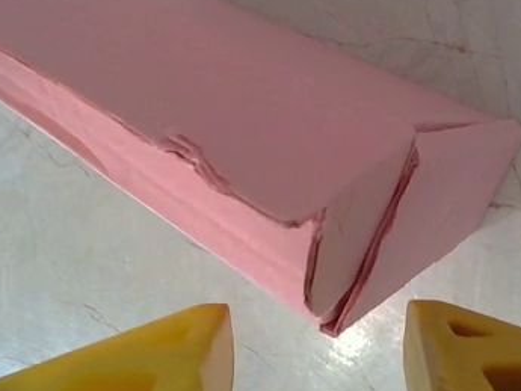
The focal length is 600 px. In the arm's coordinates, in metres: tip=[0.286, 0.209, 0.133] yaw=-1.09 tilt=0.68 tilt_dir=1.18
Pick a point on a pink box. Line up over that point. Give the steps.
Pink box: pixel (329, 177)
Where the gripper would land: (382, 293)
Gap right in the image: about 0.004 m
Gap up in the image: about 0.025 m
Image right, in the arm's axes = (cos(yaw), sin(yaw)) = (cos(-1.09), sin(-1.09)) = (0.462, -0.887)
Image up, in the arm's axes = (-sin(yaw), cos(yaw)) = (0.887, 0.462)
Move = gap right * image right + gap up * image up = 0.004 * (0.462, -0.887) + 0.025 * (0.887, 0.462) = (0.024, 0.008) m
Goal = tip + move = (0.286, 0.209) + (0.024, 0.008) = (0.310, 0.217) m
Length of the move = sqrt(0.024^2 + 0.008^2) = 0.025 m
Lined up already (within 0.02 m)? 0.025 >= 0.02, so no
